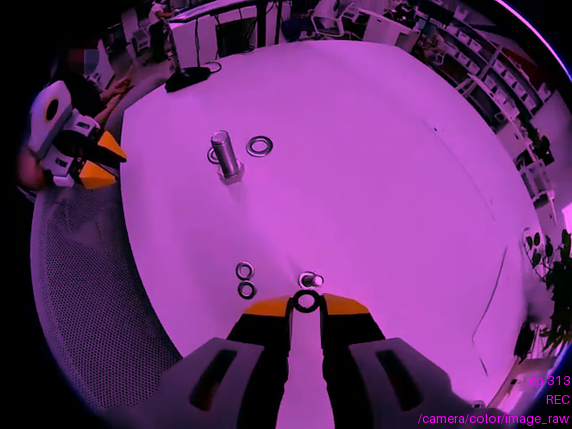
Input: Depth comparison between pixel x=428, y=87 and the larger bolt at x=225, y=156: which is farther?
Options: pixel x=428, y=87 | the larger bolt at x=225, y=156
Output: pixel x=428, y=87
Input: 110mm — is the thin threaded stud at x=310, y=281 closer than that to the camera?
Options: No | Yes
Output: No
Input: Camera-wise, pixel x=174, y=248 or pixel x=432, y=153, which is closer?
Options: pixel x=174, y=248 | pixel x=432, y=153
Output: pixel x=174, y=248
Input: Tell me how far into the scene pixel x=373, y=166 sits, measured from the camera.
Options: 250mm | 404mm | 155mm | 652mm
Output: 250mm
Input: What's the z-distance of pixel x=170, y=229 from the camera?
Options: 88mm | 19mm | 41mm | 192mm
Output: 192mm
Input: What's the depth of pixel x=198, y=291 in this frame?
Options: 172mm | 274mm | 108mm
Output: 172mm
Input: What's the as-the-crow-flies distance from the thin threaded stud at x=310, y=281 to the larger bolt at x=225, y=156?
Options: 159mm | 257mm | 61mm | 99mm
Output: 159mm
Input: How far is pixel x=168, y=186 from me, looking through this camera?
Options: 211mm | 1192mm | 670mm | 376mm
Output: 211mm
